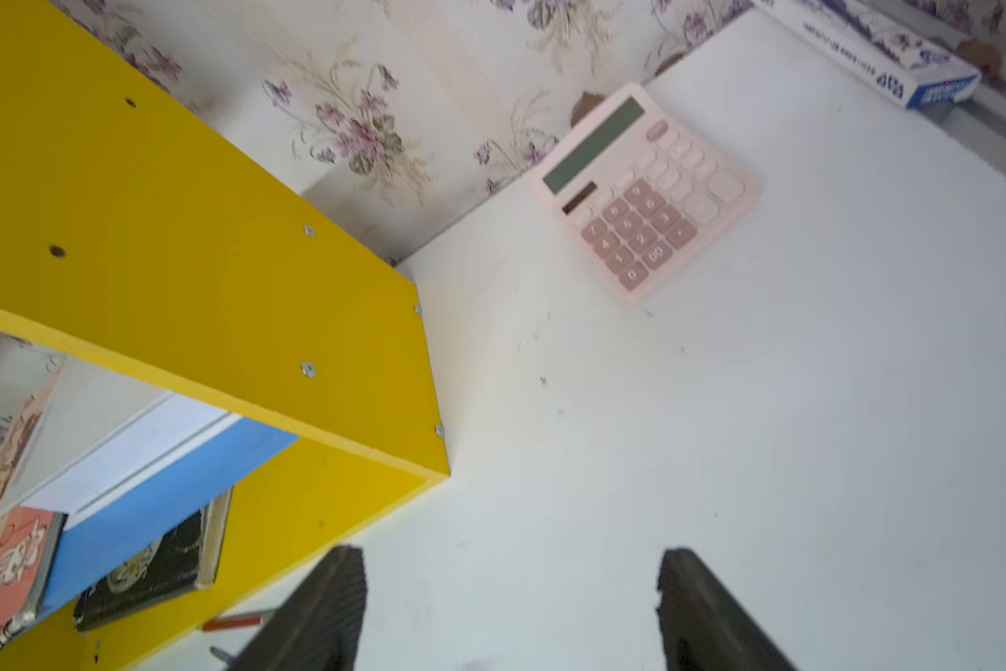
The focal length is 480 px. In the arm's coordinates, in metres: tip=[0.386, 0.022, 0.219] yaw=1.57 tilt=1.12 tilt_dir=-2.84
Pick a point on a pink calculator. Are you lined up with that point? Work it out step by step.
Pink calculator: at (641, 187)
Spot straight below the gripper: (721, 612)
Error right in the picture ≈ 0.006 m, after correcting for the viewing angle (in raw pixels, the point is left of the landing spot)
Error up in the picture ≈ 0.262 m
Picture right, in the arm's axes = (cos(yaw), sin(yaw)) = (cos(1.57), sin(1.57)) = (0.001, 1.000)
Picture up, in the arm's axes = (-sin(yaw), cos(yaw)) = (-1.000, 0.001)
Move = error right × picture right + error up × picture up = 0.006 × (0.001, 1.000) + 0.262 × (-1.000, 0.001) = (-0.262, 0.006) m
New position = tip + move = (0.386, 0.022) + (-0.262, 0.006) = (0.124, 0.028) m
Distance to move = √((-0.262)² + 0.006²) = 0.262 m
Lined up (within 0.02 m)? 0.262 ≥ 0.02, so no
